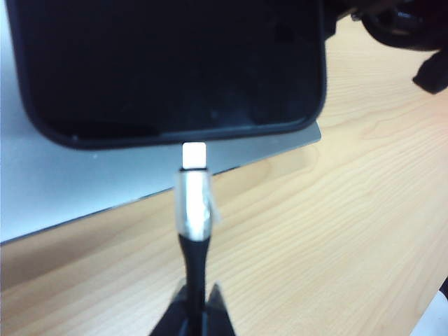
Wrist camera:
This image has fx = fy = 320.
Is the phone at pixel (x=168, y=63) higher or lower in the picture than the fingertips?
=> Higher.
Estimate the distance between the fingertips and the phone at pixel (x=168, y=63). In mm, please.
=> ~66 mm.
